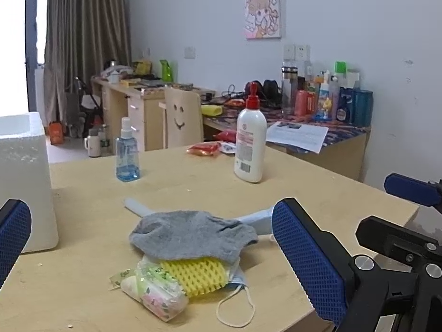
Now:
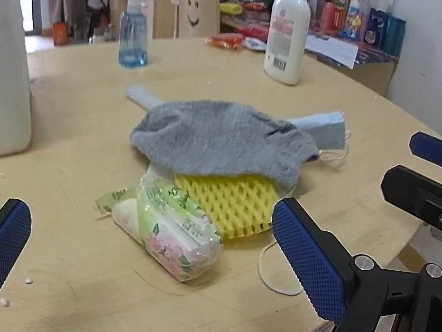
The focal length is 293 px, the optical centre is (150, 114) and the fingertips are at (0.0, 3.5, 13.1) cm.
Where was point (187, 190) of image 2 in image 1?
[167, 269]
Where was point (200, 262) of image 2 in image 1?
[174, 306]
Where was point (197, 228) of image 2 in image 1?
[171, 288]
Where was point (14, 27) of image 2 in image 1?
[46, 167]
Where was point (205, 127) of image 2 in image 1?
[179, 229]
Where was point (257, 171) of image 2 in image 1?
[209, 255]
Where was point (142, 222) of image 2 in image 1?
[140, 288]
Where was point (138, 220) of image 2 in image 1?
[137, 287]
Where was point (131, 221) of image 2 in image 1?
[133, 289]
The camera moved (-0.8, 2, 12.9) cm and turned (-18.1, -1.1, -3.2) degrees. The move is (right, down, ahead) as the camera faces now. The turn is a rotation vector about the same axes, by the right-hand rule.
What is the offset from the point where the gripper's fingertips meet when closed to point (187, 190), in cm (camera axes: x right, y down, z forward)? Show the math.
Match in image 1: (167, 269)
Lens distortion: too large to triangulate
Depth by eye ≈ 20.8 cm
Right of the camera = (x - centre x) · depth / focal length = (187 - 150) · 20.8 / 293 = 2.6 cm
Down from the camera = (y - centre y) · depth / focal length = (190 - 114) · 20.8 / 293 = 5.4 cm
Offset = (right, down, depth) - fingertips = (2.6, 5.4, 20.8) - (0.0, 3.5, 13.1) = (2.6, 1.9, 7.7) cm
Between the fingers? no
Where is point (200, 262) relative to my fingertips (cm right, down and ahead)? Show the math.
Match in image 1: (174, 306)
Lens distortion: too large to triangulate
Depth by eye ≈ 13.9 cm
Right of the camera ≈ 2.6 cm
Down from the camera ≈ 7.8 cm
Offset = (right, down, depth) - fingertips = (2.6, 7.8, 13.9) - (0.0, 3.5, 13.1) = (2.6, 4.3, 0.8) cm
Between the fingers? no
